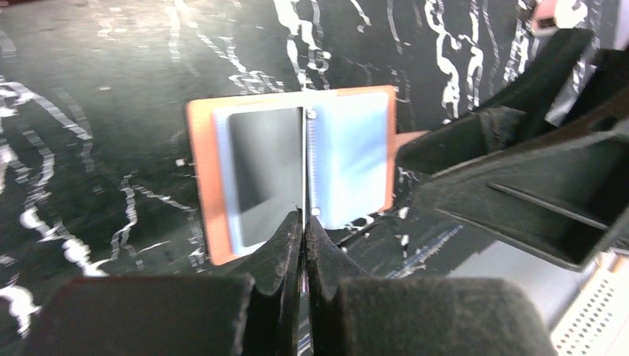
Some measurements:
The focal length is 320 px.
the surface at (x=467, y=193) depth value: 154 millimetres
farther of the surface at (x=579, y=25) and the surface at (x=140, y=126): the surface at (x=579, y=25)
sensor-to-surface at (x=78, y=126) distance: 155 millimetres
